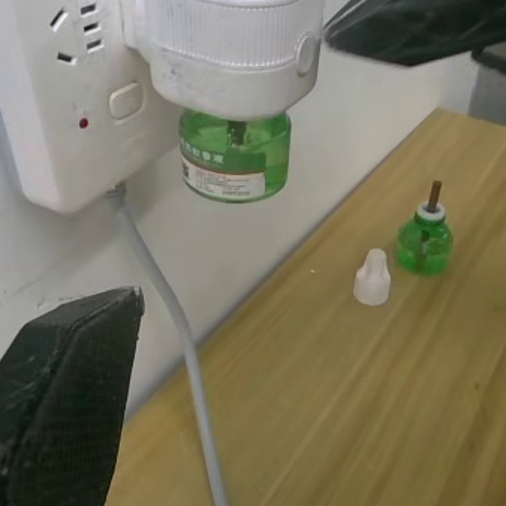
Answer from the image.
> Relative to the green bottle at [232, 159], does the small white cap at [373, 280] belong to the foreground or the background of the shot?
the background
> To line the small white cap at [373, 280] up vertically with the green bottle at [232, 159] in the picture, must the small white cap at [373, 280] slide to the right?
no
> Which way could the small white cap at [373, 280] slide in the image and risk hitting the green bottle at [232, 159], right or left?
left
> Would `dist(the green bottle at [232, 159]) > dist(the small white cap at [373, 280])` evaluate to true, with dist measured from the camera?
no
